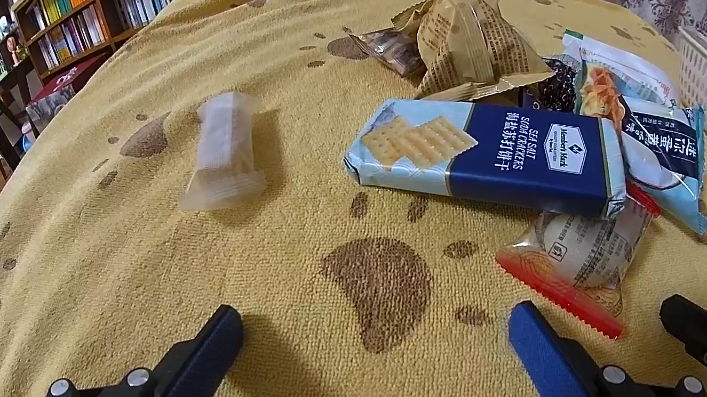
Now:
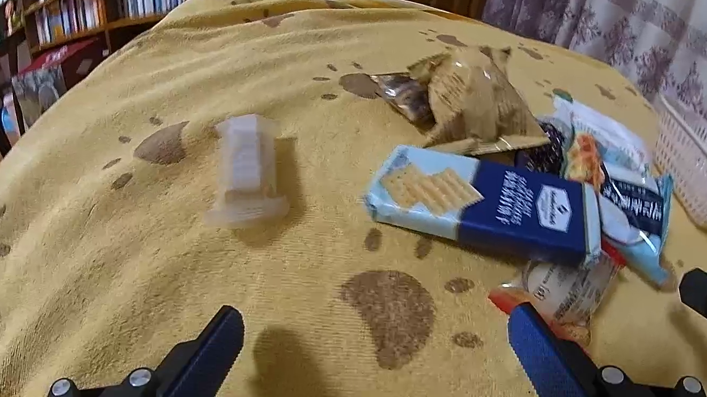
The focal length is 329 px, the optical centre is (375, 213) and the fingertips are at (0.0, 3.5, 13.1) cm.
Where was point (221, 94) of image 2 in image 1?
[206, 80]
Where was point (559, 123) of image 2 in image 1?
[569, 60]
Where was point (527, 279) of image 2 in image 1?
[543, 235]
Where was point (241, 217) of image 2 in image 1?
[217, 196]
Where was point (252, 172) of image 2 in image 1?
[224, 148]
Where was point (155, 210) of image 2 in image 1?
[139, 203]
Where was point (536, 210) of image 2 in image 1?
[543, 152]
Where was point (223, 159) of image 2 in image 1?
[200, 141]
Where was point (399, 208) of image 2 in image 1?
[381, 166]
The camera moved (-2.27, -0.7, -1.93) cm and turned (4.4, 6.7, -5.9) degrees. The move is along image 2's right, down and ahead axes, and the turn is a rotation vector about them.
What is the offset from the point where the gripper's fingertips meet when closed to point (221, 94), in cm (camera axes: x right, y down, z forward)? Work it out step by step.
In image 1: (206, 80)
Lens distortion: too large to triangulate
Depth: about 21.3 cm
Right of the camera: about -11.4 cm
Down from the camera: about -8.8 cm
Offset = (right, down, depth) - fingertips = (-11.4, -8.8, 21.3) - (0.0, 3.5, 13.1) = (-11.4, -12.3, 8.2) cm
Would closing now pinch that exact spot? no
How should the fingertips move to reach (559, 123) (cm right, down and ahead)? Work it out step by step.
In image 1: (569, 60)
Lens distortion: too large to triangulate
Depth: about 21.4 cm
Right of the camera: about 13.9 cm
Down from the camera: about -6.7 cm
Offset = (right, down, depth) - fingertips = (13.9, -6.7, 21.4) - (0.0, 3.5, 13.1) = (13.9, -10.2, 8.3) cm
Would closing now pinch that exact spot? no
